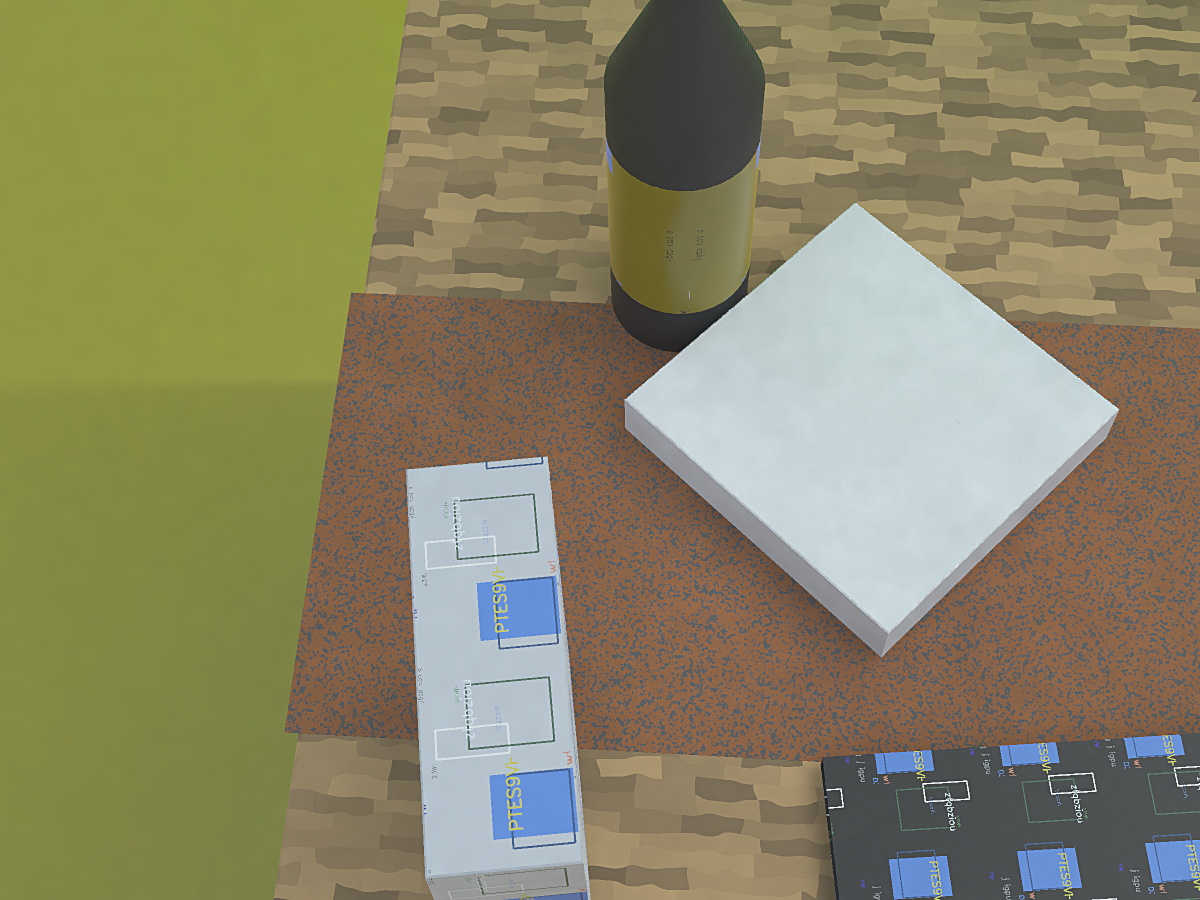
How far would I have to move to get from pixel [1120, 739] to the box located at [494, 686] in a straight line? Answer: About 36.0 cm.
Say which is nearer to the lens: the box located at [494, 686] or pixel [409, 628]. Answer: Closer: the box located at [494, 686]
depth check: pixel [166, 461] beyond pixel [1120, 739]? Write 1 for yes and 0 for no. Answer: 1
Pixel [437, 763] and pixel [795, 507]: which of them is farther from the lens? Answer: Pixel [795, 507] is the more distant one.
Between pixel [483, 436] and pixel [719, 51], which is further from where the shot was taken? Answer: That's pixel [483, 436].
